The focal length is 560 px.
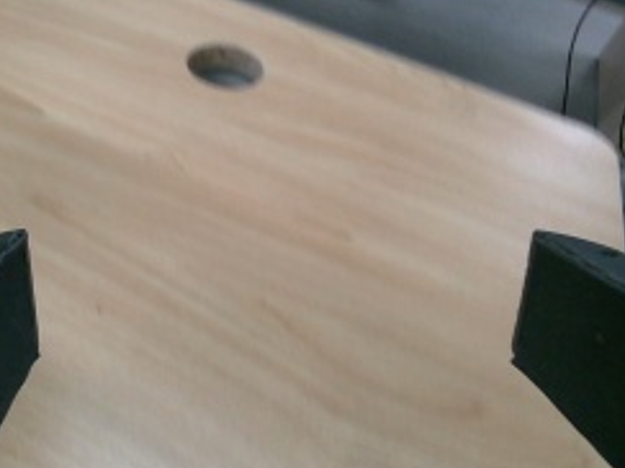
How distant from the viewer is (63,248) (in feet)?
0.76

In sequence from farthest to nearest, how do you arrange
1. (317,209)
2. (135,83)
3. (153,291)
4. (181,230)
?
(135,83) > (317,209) > (181,230) > (153,291)

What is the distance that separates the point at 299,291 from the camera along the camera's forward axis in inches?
9.89

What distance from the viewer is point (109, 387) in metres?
0.20

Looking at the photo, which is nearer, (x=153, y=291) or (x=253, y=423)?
(x=253, y=423)

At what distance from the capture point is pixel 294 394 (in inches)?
8.60

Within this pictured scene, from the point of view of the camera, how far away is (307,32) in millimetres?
403

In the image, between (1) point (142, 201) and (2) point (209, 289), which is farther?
(1) point (142, 201)

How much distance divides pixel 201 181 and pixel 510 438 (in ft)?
0.58

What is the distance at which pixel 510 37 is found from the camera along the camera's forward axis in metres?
1.79

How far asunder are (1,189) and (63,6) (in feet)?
0.57

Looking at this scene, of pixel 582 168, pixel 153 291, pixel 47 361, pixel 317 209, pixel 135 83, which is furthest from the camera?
pixel 582 168

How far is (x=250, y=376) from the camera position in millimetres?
218

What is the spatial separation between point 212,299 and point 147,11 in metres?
0.24

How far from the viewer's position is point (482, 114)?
0.38 m

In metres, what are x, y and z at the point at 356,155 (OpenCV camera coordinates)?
(0.024, -0.045, 0.325)

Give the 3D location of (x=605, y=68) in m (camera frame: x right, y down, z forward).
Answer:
(0.840, -0.484, 1.748)

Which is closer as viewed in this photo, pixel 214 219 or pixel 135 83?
pixel 214 219

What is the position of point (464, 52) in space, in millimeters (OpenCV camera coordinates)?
(427, -522, 1669)

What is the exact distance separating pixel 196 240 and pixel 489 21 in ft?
5.94

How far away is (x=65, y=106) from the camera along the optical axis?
29.1cm

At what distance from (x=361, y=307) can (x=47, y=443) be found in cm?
13.9

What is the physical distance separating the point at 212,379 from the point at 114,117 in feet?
0.53
